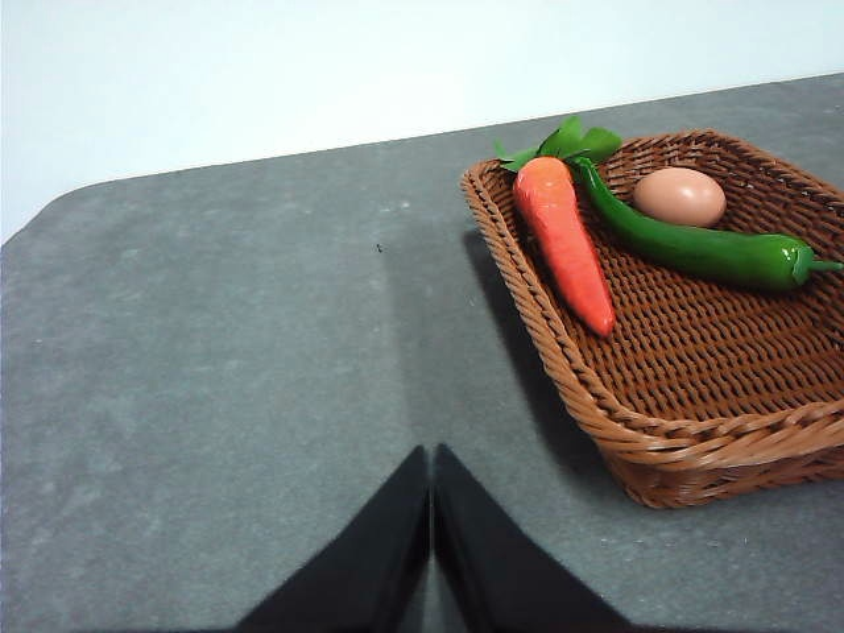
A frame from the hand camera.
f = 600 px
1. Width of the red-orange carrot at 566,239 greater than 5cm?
No
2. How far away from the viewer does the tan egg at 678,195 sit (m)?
0.394m
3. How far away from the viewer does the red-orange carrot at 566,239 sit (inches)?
14.0in
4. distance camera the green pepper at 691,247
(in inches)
14.1in
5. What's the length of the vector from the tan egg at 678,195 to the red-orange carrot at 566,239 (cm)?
9.6cm
